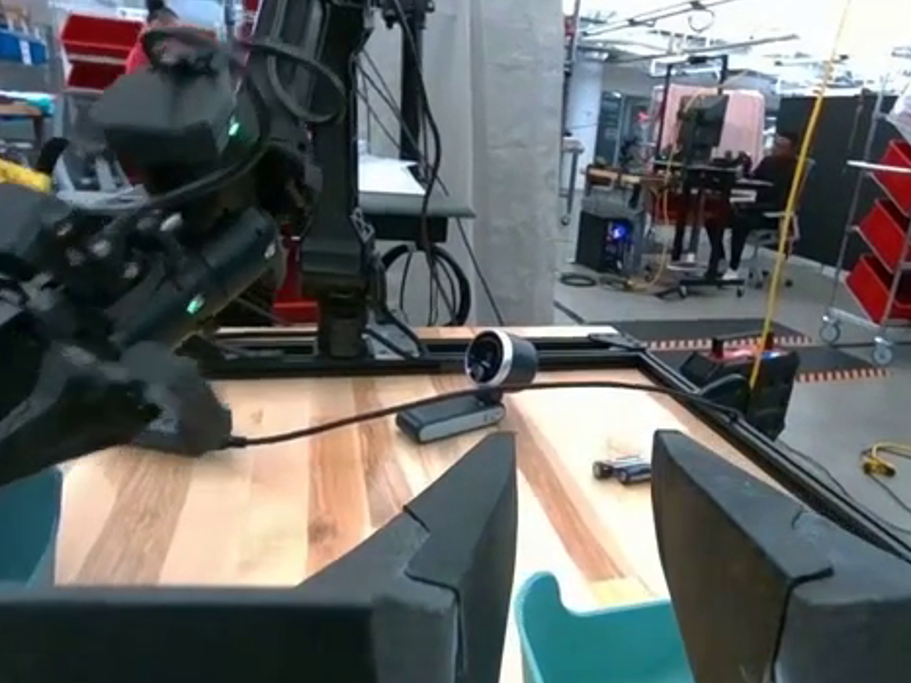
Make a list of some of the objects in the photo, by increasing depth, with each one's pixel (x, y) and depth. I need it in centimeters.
black monitor: [700, 128], 497.9 cm
black computer tower: [605, 237], 557.0 cm
office chair: [757, 274], 560.6 cm

